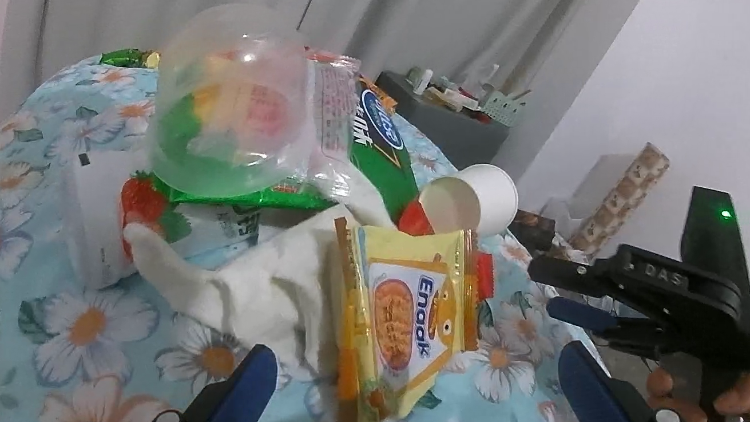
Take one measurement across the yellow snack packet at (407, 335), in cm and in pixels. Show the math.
True size ≈ 9.0 cm
Edges: (406, 234), (408, 412)
Apparent size = √((408 - 406)² + (412 - 234)²) = 178 px
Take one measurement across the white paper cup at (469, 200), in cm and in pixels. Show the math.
True size ≈ 5.4 cm
Edges: (459, 172), (483, 237)
Apparent size = √((483 - 459)² + (237 - 172)²) = 69 px
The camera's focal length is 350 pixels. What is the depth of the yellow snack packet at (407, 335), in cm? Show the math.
Depth = focal length × true size / apparent size = 350 × 9.0 / 178 = 17.7 cm
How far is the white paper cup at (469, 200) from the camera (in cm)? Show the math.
Depth = focal length × true size / apparent size = 350 × 5.4 / 69 = 27.4 cm
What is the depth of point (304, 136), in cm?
16.0
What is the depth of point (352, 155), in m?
0.216
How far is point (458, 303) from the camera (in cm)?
22.0
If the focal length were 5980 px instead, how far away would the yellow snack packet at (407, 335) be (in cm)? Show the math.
Depth = focal length × true size / apparent size = 5980 × 9.0 / 178 = 302.4 cm
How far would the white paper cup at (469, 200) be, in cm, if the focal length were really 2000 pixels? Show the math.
Depth = focal length × true size / apparent size = 2000 × 5.4 / 69 = 156.5 cm
